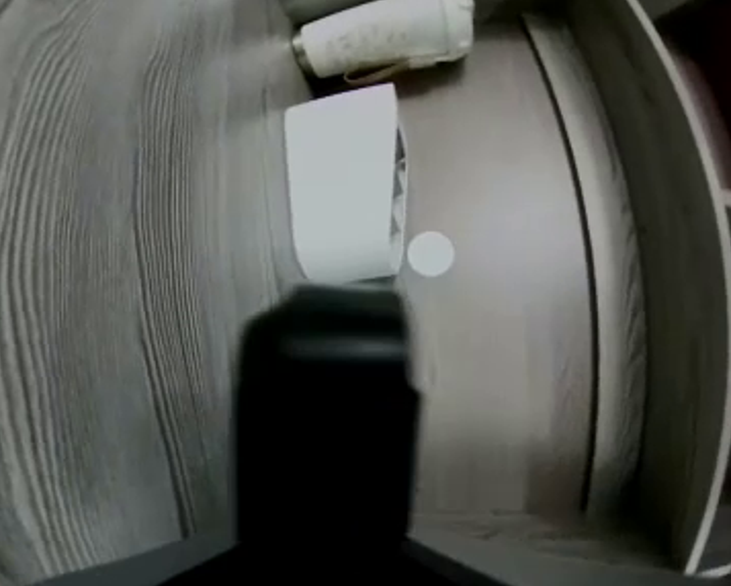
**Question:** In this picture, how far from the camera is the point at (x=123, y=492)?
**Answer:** 7.5 cm.

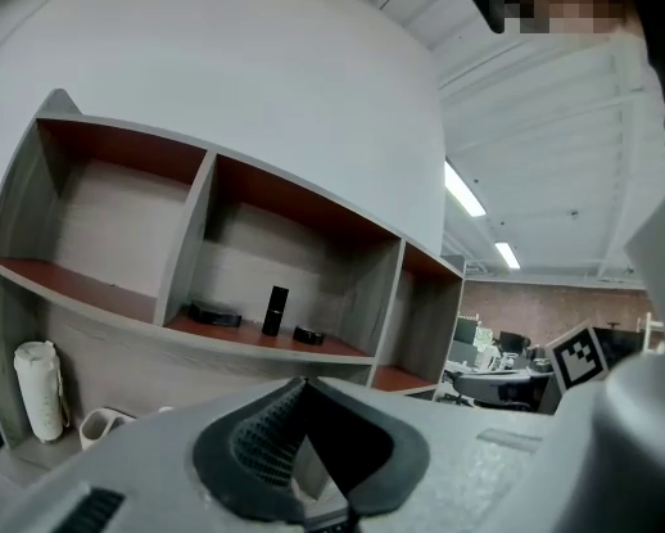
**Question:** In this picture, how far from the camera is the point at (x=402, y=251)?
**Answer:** 32.5 cm.

